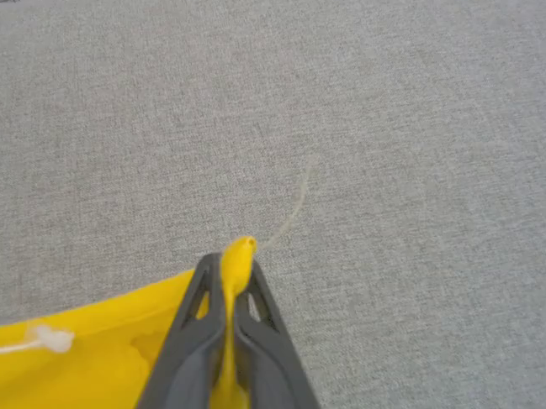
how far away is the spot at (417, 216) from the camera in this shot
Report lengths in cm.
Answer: ~18.4cm
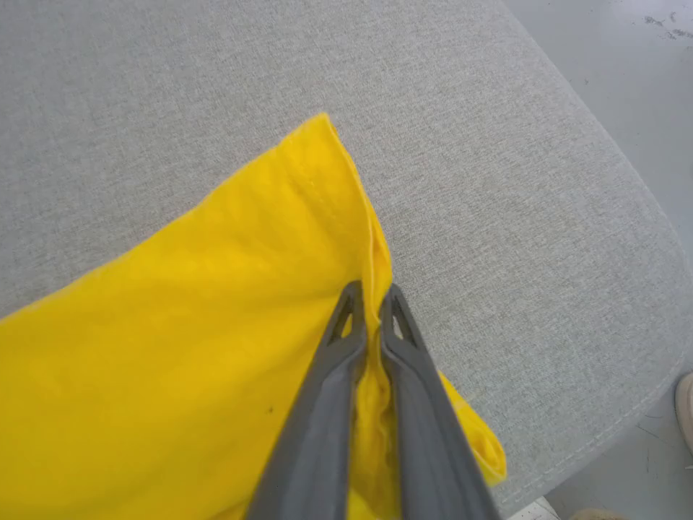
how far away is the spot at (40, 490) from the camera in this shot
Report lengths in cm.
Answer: ~12.7cm
